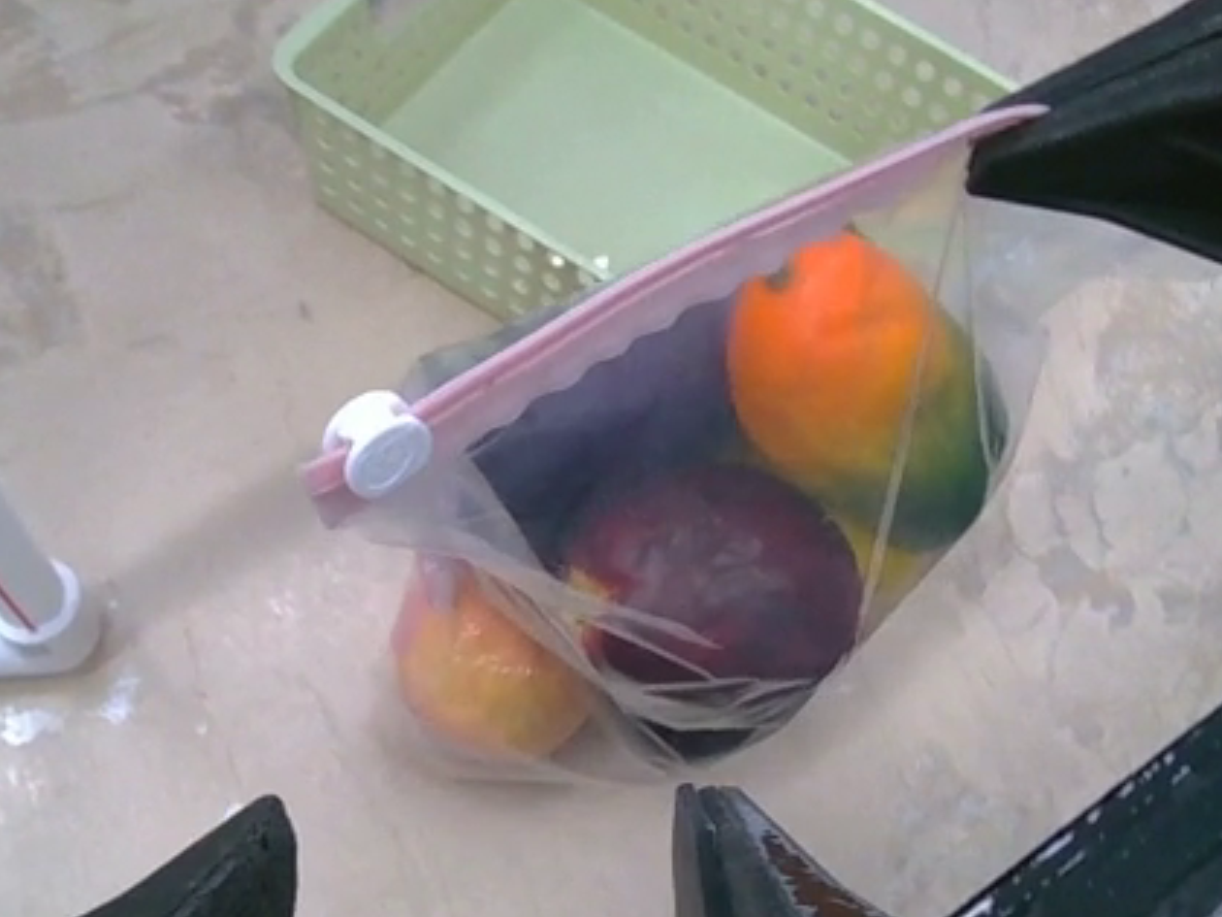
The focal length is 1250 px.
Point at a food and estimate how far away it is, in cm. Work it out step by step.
Position in the image: (853, 379)
Endpoints: (779, 476), (950, 318)
Apparent size = √((950 − 779)² + (476 − 318)²) = 233 px
Actual size ≈ 5.3 cm
Distance = focal length × actual size / apparent size = 1250 × 5.3 / 233 = 28.4 cm
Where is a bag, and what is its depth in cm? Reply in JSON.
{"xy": [725, 499], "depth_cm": 30.5}
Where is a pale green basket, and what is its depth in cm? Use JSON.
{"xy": [580, 74], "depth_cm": 63.5}
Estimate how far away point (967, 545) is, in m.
0.562
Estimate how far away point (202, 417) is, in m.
0.536
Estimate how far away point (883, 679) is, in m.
0.532
